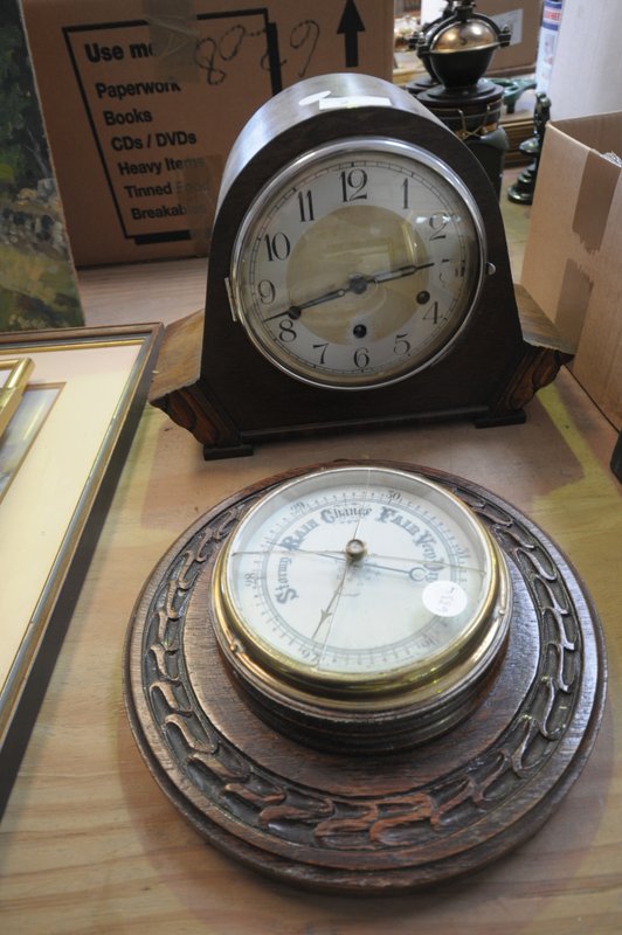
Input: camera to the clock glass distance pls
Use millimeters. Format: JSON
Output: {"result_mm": 561}
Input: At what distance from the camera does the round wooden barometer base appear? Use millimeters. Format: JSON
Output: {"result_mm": 421}
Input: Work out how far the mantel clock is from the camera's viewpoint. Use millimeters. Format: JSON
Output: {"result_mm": 564}
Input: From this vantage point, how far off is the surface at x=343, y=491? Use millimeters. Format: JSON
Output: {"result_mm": 491}
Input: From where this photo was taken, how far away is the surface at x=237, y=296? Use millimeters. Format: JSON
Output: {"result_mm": 553}
